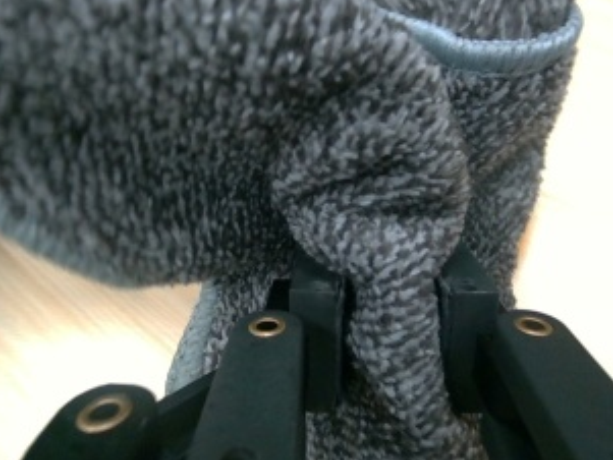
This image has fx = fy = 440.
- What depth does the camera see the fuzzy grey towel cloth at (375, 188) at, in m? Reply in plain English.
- Relative to the camera, the fuzzy grey towel cloth at (375, 188) sits at a depth of 0.076 metres.
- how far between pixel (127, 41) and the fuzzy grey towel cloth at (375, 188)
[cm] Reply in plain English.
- Between pixel (127, 41) and the fuzzy grey towel cloth at (375, 188), the distance is 4.4 centimetres.
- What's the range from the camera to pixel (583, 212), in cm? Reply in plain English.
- The range from the camera to pixel (583, 212) is 18.7 centimetres.
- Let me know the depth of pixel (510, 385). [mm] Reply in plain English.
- Pixel (510, 385) appears at a camera distance of 61 millimetres.
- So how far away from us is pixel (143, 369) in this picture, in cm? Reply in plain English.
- The z-distance from the camera to pixel (143, 369) is 19.1 centimetres.
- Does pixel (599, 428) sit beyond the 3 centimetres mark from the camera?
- yes
